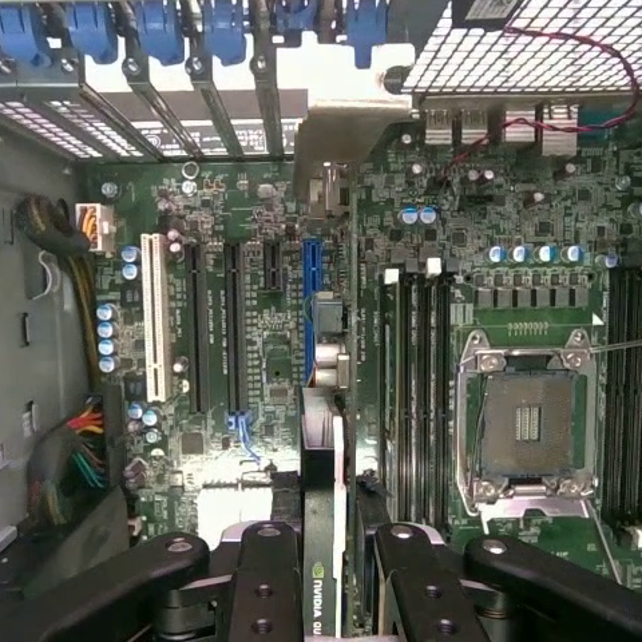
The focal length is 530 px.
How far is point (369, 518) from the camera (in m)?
0.122
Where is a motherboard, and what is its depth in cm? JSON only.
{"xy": [499, 286], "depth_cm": 27.9}
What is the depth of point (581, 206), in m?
0.277
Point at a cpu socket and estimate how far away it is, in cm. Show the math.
Position in the image: (526, 400)
Edges: (524, 347), (524, 512)
Span in the image = 512 - 347 = 165 px
True span ≈ 8.9 cm
Depth = focal length · true span / span in the image = 530 · 8.9 / 165 = 28.6 cm
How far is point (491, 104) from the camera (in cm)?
24.8
